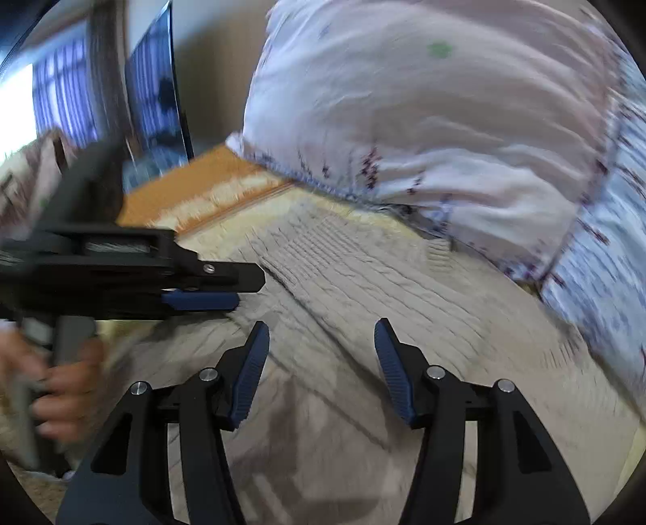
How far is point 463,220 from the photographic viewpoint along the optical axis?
212mm

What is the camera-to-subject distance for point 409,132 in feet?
0.702

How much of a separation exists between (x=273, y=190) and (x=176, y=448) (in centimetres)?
32.8

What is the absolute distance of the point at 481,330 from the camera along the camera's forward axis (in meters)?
0.161

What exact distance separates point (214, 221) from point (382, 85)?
252 mm

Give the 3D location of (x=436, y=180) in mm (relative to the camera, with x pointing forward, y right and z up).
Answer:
(219, 113, 81)

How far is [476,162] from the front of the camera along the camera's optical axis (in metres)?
0.192

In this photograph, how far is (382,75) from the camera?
18.7cm

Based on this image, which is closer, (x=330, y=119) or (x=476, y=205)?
(x=476, y=205)

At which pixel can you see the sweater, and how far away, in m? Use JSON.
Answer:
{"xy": [363, 275], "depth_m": 0.213}

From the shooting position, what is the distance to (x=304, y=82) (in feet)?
0.785

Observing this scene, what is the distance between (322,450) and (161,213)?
0.366 metres

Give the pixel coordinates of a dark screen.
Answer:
(158, 93)

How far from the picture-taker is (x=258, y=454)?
11.8cm

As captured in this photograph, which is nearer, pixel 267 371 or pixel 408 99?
pixel 267 371

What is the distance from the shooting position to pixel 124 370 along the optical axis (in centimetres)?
14.4

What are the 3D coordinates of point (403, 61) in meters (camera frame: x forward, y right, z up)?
(0.168, 0.077, 0.190)

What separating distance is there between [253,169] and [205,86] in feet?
1.865

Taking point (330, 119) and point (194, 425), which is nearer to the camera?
point (194, 425)
